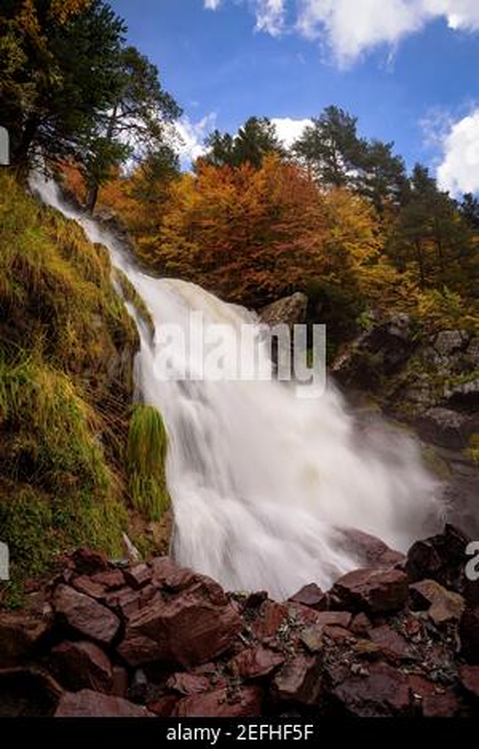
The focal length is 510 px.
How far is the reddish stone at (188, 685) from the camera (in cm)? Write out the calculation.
Edge pixels: (166, 684), (209, 684)
True span: about 25.5 cm
Apparent span = 209 - 166 = 43 px
Distance from the camera = focal length * true span / apparent span = 510 * 25.5 / 43 = 302.4 cm
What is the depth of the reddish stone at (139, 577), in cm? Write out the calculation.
Edge pixels: (124, 575), (151, 575)
True span: about 19.5 cm
Apparent span = 151 - 124 = 27 px
Distance from the camera = focal length * true span / apparent span = 510 * 19.5 / 27 = 368.3 cm
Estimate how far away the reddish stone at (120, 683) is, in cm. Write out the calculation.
Edge pixels: (120, 666), (120, 696)
True span: about 17.6 cm
Apparent span = 696 - 666 = 30 px
Distance from the camera = focal length * true span / apparent span = 510 * 17.6 / 30 = 299.2 cm
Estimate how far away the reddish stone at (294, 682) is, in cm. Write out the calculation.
Edge pixels: (300, 654), (300, 703)
True span: about 29.0 cm
Apparent span = 703 - 654 = 49 px
Distance from the camera = focal length * true span / apparent span = 510 * 29.0 / 49 = 301.8 cm
